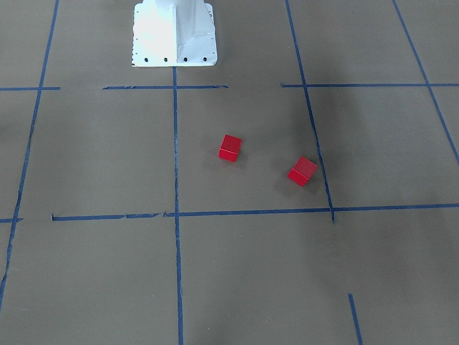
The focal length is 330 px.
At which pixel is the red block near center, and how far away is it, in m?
(230, 148), 0.863 m
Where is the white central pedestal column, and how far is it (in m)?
(166, 32), 0.996 m
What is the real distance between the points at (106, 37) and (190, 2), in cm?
30.7
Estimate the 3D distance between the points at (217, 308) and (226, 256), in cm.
12.0
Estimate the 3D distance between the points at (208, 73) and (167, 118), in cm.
20.8
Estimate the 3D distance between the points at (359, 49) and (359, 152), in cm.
39.8
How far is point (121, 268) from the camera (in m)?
0.78
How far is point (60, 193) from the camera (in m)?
0.84
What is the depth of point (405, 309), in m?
0.77
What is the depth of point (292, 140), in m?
0.94
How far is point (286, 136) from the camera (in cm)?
94.9
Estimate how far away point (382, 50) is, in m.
1.10
